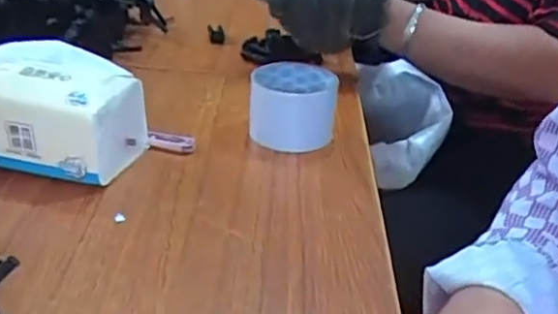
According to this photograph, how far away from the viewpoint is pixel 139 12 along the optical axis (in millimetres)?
924

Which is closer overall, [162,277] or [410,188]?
[162,277]

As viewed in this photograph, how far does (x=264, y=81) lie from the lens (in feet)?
2.018

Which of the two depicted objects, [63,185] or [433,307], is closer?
[433,307]

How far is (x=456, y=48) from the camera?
2.294 feet

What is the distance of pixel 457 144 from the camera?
803mm

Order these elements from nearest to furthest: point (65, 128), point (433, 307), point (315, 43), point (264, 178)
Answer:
point (433, 307)
point (65, 128)
point (264, 178)
point (315, 43)

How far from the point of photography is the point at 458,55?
2.285ft

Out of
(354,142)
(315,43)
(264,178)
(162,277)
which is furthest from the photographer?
(315,43)

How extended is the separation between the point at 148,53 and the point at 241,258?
430 millimetres

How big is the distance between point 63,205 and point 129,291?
0.124 meters

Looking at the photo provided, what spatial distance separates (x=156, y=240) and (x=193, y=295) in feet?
0.231

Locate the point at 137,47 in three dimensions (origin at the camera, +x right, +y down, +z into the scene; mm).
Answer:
(-181, -139, 823)

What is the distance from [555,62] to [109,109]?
510 mm

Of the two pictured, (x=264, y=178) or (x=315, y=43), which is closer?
(x=264, y=178)

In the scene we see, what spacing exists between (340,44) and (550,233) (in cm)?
49.4

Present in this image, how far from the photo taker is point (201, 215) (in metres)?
0.493

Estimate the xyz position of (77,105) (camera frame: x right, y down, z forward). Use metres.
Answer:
(-0.156, -0.040, 0.496)

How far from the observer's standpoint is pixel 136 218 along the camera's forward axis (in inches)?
19.36

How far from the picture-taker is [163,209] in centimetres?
50.0

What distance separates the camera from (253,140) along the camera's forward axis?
61.1cm

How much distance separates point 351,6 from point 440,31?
0.106m

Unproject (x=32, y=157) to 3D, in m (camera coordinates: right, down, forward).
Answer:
(-0.201, 0.001, 0.524)
